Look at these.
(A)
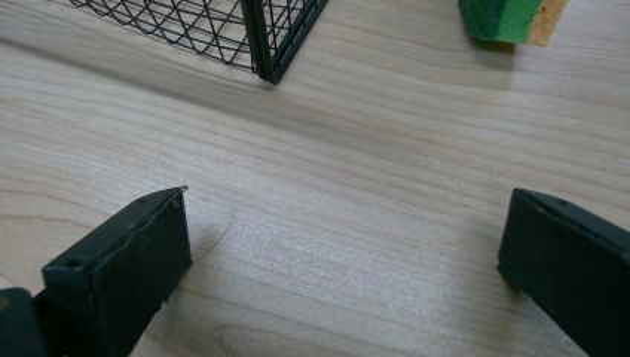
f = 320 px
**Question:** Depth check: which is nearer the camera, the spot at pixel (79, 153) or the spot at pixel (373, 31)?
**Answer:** the spot at pixel (79, 153)

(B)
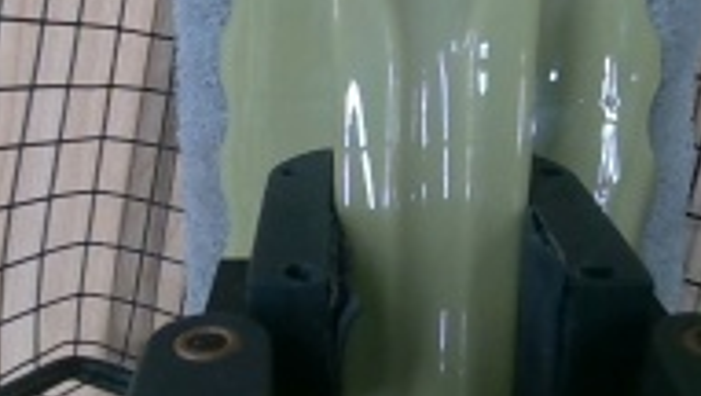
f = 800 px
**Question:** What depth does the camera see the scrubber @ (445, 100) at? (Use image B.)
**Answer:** 8.4 cm

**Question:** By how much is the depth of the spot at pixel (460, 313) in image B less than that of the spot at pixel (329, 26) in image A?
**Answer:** 5.5 cm

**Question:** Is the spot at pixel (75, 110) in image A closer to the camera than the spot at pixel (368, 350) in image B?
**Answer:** no

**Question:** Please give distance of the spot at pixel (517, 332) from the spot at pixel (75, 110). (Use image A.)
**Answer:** 16.5 cm

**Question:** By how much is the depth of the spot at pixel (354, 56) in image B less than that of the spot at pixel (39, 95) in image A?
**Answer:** 4.0 cm

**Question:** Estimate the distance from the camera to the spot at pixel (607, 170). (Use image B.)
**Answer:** 10.2 cm

